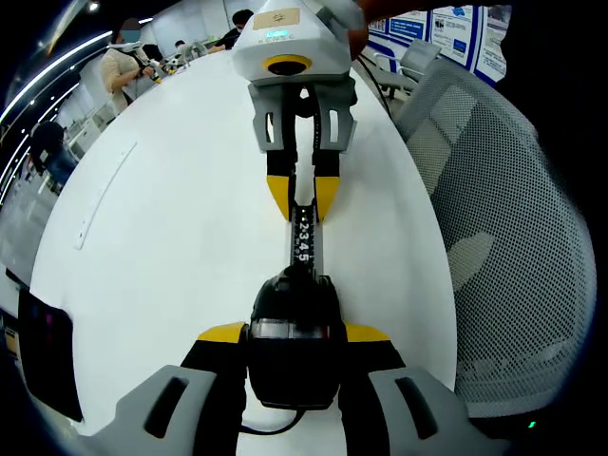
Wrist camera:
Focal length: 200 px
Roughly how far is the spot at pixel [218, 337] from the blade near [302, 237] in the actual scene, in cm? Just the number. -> 12.5
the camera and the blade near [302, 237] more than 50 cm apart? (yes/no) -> no
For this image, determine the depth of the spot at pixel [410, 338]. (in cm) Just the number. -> 14.4
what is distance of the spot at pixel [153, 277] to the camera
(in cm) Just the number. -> 18.8
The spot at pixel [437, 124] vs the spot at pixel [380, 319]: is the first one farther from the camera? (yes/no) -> yes
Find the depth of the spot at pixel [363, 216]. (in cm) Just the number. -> 20.6
